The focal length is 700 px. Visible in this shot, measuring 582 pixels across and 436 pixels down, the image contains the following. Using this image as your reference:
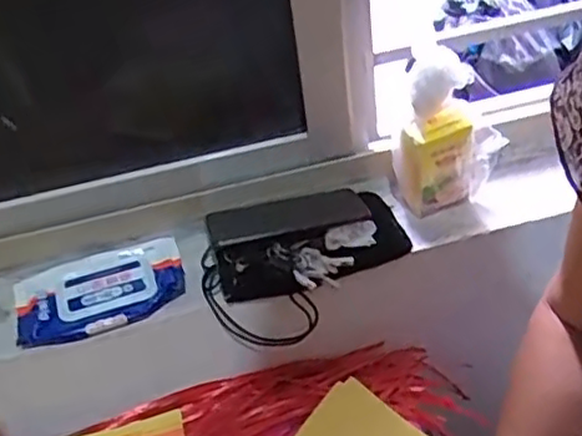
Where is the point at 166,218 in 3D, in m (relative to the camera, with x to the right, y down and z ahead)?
(-0.134, 0.001, 0.759)

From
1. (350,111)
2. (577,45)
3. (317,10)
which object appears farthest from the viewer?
(577,45)

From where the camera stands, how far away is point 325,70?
26.64 inches

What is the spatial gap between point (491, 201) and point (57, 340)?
47.5 cm

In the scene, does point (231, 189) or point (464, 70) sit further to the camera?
point (231, 189)

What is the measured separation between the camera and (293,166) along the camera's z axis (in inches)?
29.35

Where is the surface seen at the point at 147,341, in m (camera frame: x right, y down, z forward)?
(-0.144, 0.125, 0.709)

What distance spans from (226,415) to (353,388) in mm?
136

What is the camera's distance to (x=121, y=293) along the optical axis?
28.36 inches

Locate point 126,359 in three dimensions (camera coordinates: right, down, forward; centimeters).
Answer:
(-16.9, 14.6, 72.8)

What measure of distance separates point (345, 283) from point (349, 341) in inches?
3.79

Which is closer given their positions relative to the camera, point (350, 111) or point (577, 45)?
point (350, 111)

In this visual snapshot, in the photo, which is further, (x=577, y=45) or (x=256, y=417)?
(x=577, y=45)

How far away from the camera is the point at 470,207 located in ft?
2.506

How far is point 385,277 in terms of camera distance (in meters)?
0.709

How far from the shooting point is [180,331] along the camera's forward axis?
0.710m

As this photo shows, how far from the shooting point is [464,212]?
762 mm

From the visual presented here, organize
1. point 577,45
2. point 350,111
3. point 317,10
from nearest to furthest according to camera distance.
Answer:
point 317,10 < point 350,111 < point 577,45

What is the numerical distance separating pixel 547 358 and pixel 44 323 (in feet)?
1.579

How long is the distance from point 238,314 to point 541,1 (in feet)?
4.229

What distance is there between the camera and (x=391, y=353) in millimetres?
780

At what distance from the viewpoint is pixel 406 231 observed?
0.745m

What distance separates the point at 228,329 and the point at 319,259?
0.120 metres
